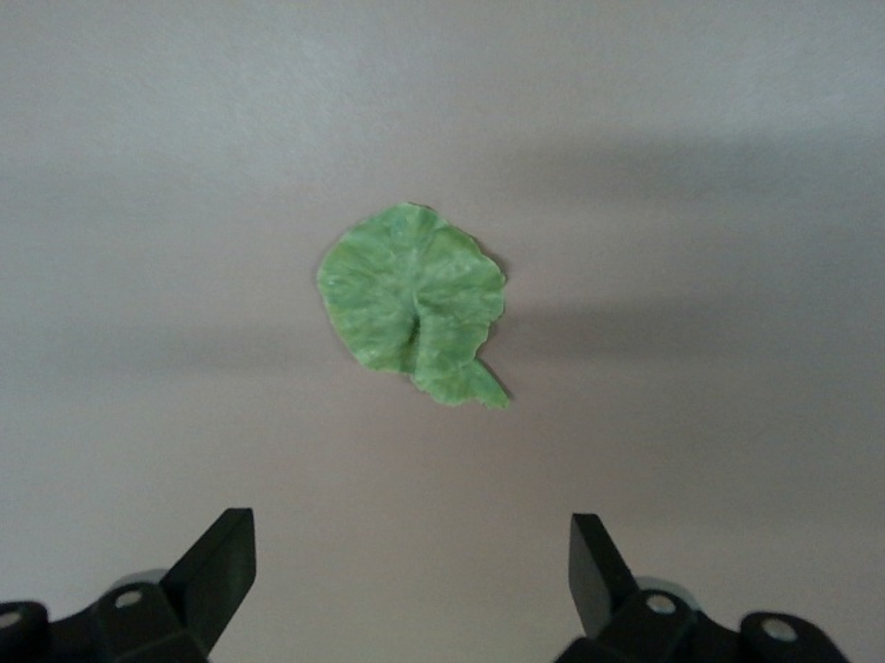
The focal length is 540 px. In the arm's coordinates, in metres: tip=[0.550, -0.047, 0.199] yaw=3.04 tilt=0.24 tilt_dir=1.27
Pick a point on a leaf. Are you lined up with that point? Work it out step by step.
Leaf: pixel (412, 293)
Where the gripper would land: (444, 335)
Offset right in the image ≈ -0.020 m
Offset up in the image ≈ 0.028 m
Image right, in the arm's axes = (cos(yaw), sin(yaw)) = (cos(3.04), sin(3.04)) = (-0.995, 0.101)
Image up, in the arm's axes = (-sin(yaw), cos(yaw)) = (-0.101, -0.995)
Move = offset right * image right + offset up * image up = -0.020 * (-0.995, 0.101) + 0.028 * (-0.101, -0.995) = (0.017, -0.030) m
Goal = tip + move = (0.550, -0.047) + (0.017, -0.030) = (0.567, -0.077) m
Distance to move = sqrt(0.017^2 + (-0.030)^2) = 0.034 m
Lined up (within 0.02 m)? 0.034 >= 0.02, so no
